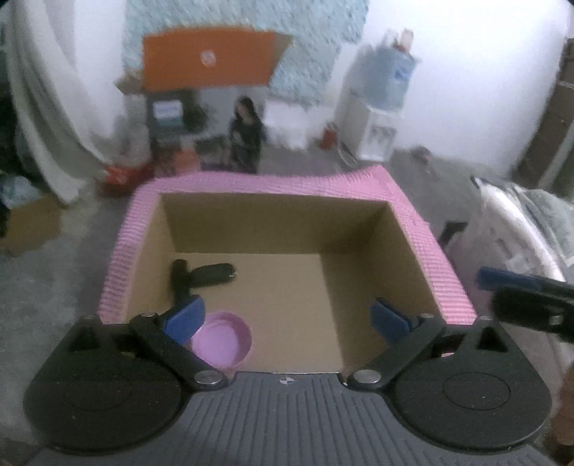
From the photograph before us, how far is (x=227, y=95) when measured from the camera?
82.2 centimetres

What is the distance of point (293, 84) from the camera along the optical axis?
4.640 ft

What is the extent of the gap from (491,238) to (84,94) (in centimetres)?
146.6

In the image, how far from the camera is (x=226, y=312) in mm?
304

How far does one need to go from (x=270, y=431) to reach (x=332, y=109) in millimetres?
1776

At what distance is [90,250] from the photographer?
2.845 ft

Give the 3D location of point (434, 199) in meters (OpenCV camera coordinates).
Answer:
(0.908, -0.226, 1.480)

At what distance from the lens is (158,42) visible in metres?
0.59

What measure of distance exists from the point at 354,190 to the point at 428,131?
167.9cm

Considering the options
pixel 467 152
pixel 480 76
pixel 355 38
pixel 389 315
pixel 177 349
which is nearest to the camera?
pixel 177 349

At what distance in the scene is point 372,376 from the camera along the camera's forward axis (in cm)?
6.1

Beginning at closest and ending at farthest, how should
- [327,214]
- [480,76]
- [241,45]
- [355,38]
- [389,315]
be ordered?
1. [389,315]
2. [327,214]
3. [241,45]
4. [355,38]
5. [480,76]

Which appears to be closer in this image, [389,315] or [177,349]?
[177,349]

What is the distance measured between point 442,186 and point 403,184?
1.238 ft

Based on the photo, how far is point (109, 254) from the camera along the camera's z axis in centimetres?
87.7

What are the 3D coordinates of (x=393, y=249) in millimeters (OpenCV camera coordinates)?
(139, 17, 337)

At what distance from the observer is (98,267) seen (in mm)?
828

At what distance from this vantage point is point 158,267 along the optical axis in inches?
11.43

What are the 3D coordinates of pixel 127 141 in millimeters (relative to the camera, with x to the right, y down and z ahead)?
(-857, -512, 1198)

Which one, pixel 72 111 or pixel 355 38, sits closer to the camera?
pixel 72 111

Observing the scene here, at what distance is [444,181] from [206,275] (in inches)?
73.66

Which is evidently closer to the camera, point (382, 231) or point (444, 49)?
point (382, 231)

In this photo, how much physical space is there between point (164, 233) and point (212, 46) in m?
0.69
